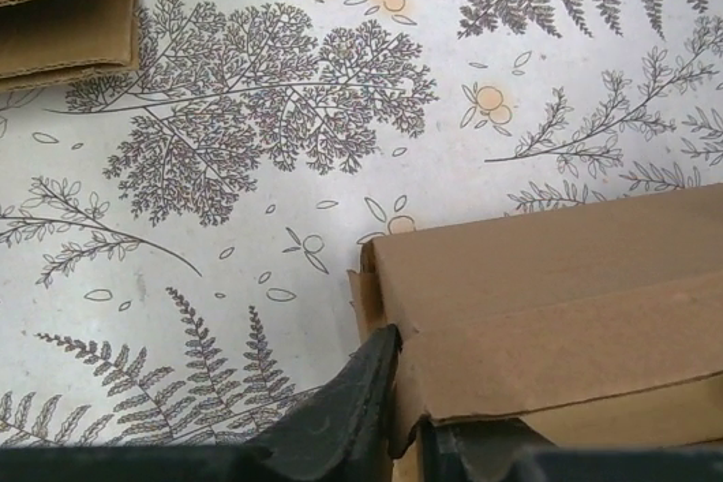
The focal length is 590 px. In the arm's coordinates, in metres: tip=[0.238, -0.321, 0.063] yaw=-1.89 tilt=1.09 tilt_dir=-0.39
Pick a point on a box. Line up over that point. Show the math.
Box: pixel (614, 320)
Spot straight below the gripper: (389, 359)
Offset right in the picture ≈ 0.031 m
Offset up in the picture ≈ 0.000 m
Picture right, in the arm's axes = (cos(yaw), sin(yaw)) = (cos(-1.89), sin(-1.89)) = (-0.314, -0.949)
Picture up, in the arm's axes = (-sin(yaw), cos(yaw)) = (0.949, -0.314)
Move = offset right × picture right + offset up × picture up = 0.031 × (-0.314, -0.949) + 0.000 × (0.949, -0.314) = (-0.010, -0.029) m
Target = tip + move = (0.238, -0.321) + (-0.010, -0.029) = (0.228, -0.350) m
Length of the move = √((-0.010)² + (-0.029)²) = 0.031 m
Lined up already (within 0.02 m)? 0.031 ≥ 0.02, so no
